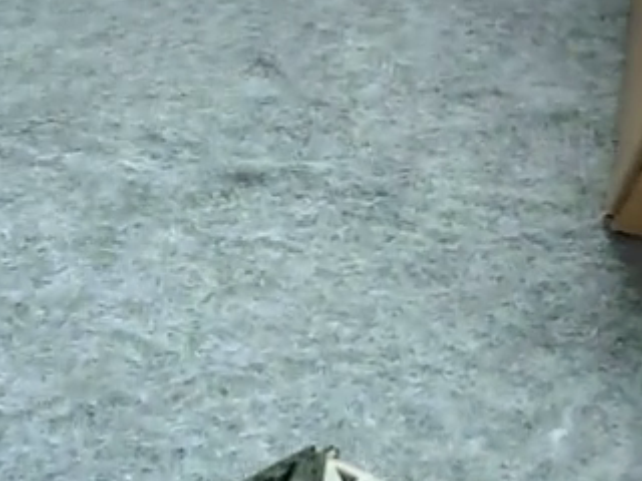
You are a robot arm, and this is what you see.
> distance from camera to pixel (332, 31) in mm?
236 millimeters.
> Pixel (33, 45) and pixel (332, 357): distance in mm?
113 millimeters.
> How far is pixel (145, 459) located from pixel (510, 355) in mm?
78 millimeters.
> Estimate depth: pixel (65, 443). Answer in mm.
181 millimeters.
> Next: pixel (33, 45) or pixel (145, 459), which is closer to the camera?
Pixel (145, 459).
